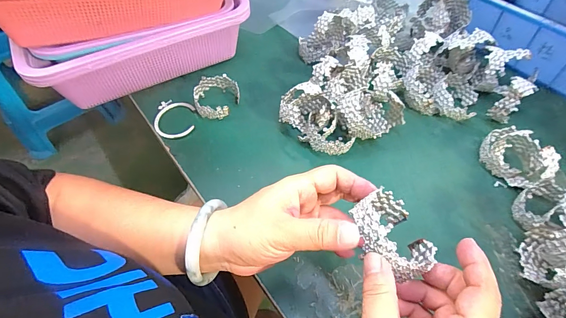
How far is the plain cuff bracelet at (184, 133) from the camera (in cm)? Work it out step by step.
Edges: (153, 125), (194, 125)
Physical span ≈ 5.7 cm
Span in pixels = 194 − 153 = 41 px
Focal length ≈ 320 px
Depth = focal length × physical span ÷ span in pixels = 320 × 5.7 ÷ 41 = 44.5 cm
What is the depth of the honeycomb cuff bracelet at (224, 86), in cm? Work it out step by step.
Edges: (192, 95), (240, 95)
Physical span ≈ 6.6 cm
Span in pixels = 240 − 192 = 48 px
Depth = focal length × physical span ÷ span in pixels = 320 × 6.6 ÷ 48 = 44.0 cm
